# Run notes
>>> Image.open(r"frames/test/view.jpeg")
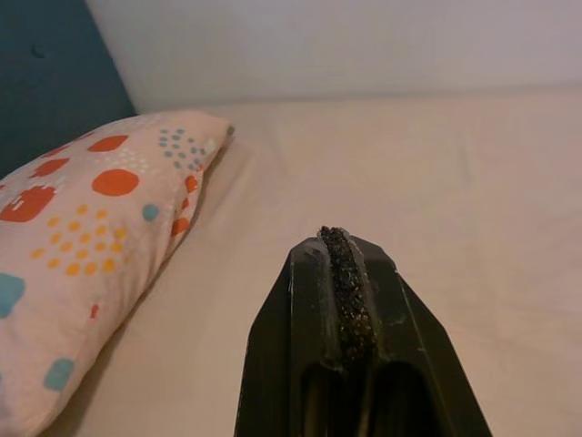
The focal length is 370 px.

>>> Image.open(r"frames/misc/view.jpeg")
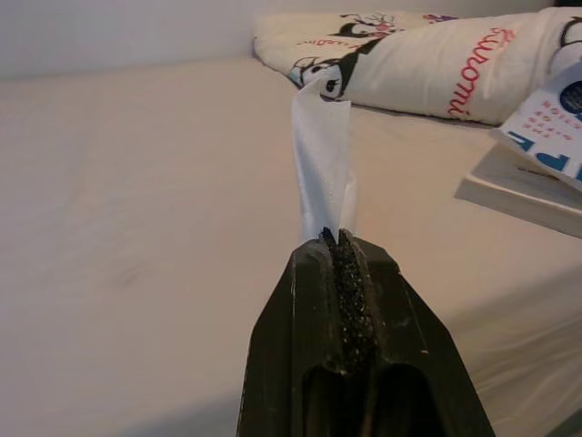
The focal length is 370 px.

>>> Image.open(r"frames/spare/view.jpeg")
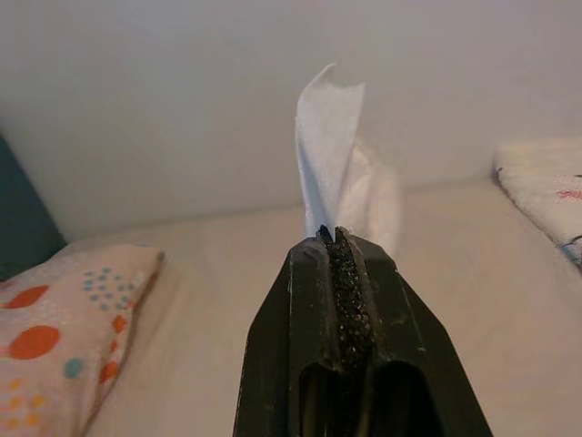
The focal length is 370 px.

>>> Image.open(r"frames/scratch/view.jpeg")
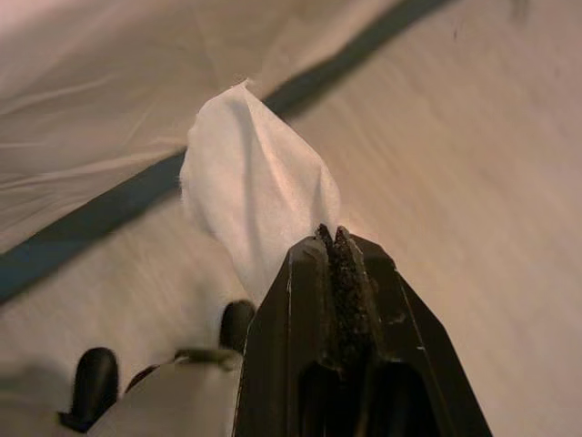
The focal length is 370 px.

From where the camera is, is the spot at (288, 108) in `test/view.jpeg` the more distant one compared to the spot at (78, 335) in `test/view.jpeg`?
yes
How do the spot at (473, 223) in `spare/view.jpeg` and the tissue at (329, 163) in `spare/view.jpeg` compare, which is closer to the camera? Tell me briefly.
Should be the tissue at (329, 163) in `spare/view.jpeg`.
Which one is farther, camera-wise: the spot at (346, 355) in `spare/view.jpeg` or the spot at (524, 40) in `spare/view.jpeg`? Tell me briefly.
It's the spot at (524, 40) in `spare/view.jpeg`.
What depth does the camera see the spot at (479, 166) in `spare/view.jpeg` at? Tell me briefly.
973 mm or so.
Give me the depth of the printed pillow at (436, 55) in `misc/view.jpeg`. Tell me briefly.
Close to 516 mm.
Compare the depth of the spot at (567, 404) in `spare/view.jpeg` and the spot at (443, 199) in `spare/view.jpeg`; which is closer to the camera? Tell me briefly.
Looks like the spot at (567, 404) in `spare/view.jpeg`.
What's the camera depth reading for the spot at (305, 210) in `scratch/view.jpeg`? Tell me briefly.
About 109 mm from the camera.
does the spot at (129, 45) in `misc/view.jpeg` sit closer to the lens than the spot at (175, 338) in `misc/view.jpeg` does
no
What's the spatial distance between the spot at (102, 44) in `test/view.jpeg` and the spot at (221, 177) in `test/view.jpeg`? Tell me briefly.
That's roughly 589 mm.
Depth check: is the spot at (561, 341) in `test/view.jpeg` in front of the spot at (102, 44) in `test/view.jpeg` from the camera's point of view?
yes
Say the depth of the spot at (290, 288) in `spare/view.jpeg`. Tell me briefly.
That's 73 mm.
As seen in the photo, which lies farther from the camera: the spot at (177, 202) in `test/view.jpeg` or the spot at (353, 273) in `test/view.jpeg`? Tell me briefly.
The spot at (177, 202) in `test/view.jpeg` is further.
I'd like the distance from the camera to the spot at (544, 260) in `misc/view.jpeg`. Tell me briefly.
Depth: 287 mm.
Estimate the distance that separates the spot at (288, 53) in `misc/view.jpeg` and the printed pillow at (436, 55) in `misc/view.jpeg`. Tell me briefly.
Roughly 347 mm in a straight line.
